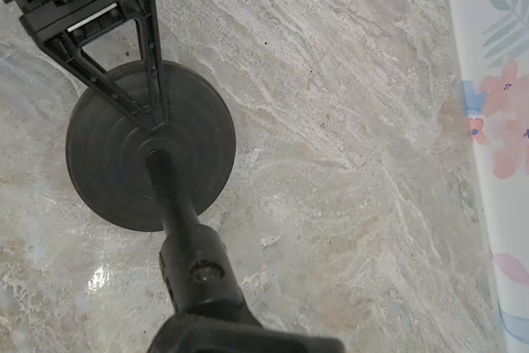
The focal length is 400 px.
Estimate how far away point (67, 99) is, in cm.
32.1
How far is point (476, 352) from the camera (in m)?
0.484
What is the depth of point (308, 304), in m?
0.389
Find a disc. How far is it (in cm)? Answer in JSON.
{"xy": [109, 146], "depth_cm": 25.1}
